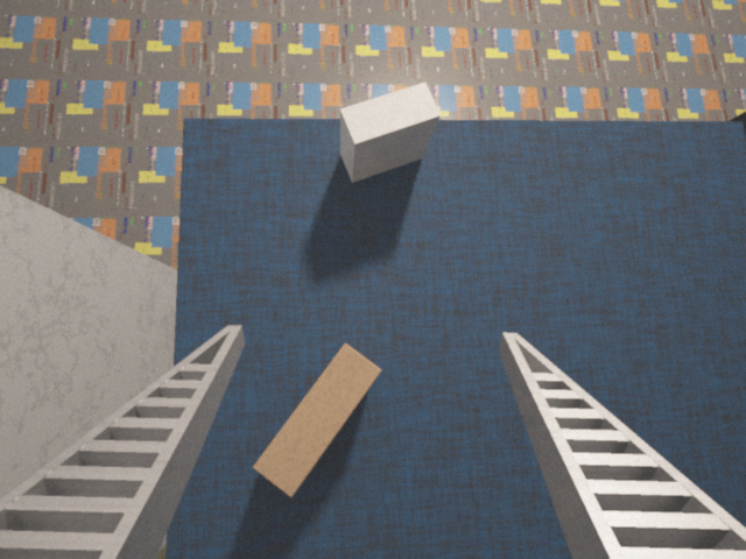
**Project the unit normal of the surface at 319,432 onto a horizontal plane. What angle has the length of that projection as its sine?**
0°.

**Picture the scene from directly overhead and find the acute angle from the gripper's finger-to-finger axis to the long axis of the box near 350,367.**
55°.

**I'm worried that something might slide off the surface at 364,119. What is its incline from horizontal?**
0°.

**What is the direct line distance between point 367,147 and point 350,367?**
21.0 cm.

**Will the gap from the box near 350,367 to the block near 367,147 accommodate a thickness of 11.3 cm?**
Yes.

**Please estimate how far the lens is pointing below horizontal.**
79°.

